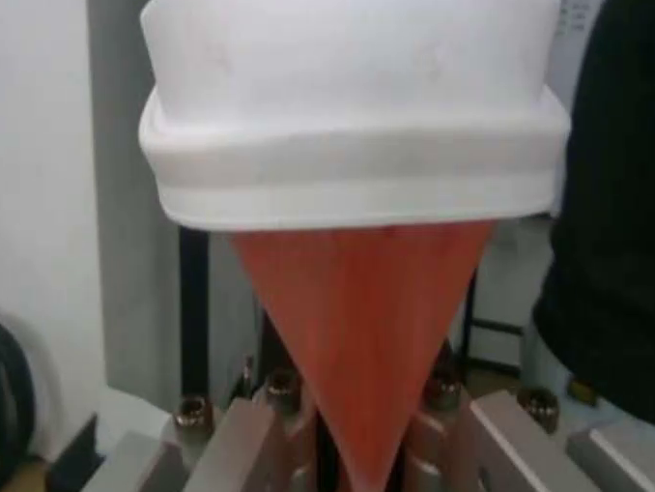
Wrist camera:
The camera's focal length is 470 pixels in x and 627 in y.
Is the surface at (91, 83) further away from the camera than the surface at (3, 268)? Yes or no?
No.
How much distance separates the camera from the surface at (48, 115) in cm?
60.9
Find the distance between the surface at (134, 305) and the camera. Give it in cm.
77.8
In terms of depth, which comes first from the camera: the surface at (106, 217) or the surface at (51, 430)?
surface at (106, 217)
